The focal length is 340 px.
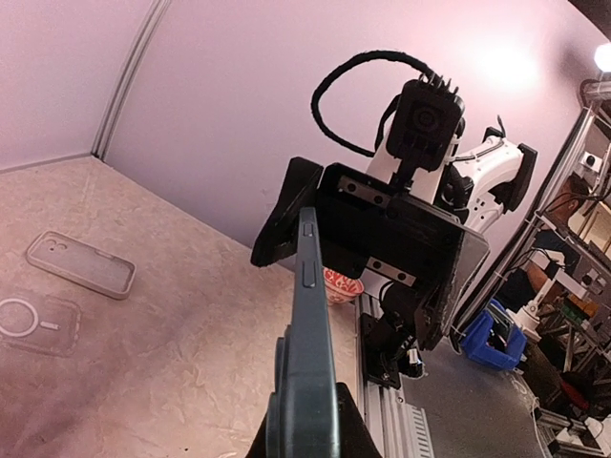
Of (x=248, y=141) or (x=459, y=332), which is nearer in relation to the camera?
(x=248, y=141)

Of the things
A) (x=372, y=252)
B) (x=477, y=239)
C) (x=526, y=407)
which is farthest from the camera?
(x=526, y=407)

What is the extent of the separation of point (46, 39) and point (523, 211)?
1062 millimetres

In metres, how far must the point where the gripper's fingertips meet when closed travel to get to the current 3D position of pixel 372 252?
0.140

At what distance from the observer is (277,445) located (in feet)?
0.200

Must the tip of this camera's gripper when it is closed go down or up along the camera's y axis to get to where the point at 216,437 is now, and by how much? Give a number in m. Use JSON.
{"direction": "down", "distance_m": 0.155}

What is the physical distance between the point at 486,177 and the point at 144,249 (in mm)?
507

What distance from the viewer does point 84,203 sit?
50.7 cm

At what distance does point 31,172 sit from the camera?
478mm

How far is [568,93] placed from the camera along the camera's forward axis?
0.591 meters

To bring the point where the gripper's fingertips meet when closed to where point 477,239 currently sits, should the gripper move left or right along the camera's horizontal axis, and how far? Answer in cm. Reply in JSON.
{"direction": "right", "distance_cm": 10.6}

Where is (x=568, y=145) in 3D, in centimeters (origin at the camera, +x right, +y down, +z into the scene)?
(62.8, -20.2, 62.2)

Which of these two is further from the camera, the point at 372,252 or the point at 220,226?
the point at 220,226

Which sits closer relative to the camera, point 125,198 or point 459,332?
point 125,198

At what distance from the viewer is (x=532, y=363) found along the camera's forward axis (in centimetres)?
280.6

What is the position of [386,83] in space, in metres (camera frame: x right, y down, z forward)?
(0.165, -0.304, 0.644)

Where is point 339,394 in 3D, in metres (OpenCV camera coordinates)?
(0.009, 0.043, 0.081)

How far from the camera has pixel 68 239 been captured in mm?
398

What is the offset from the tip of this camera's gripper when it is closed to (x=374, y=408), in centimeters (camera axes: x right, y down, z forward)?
(9.6, 20.7, 33.8)

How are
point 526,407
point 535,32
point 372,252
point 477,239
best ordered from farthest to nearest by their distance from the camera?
point 526,407 → point 535,32 → point 372,252 → point 477,239

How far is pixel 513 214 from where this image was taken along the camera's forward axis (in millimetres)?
700

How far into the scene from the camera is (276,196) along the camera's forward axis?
744mm

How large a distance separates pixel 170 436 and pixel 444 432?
40.8 centimetres

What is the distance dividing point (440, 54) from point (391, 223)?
593 millimetres

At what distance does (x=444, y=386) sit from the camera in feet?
1.852

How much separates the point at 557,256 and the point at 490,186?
0.457 metres

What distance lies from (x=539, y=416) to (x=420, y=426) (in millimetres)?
421
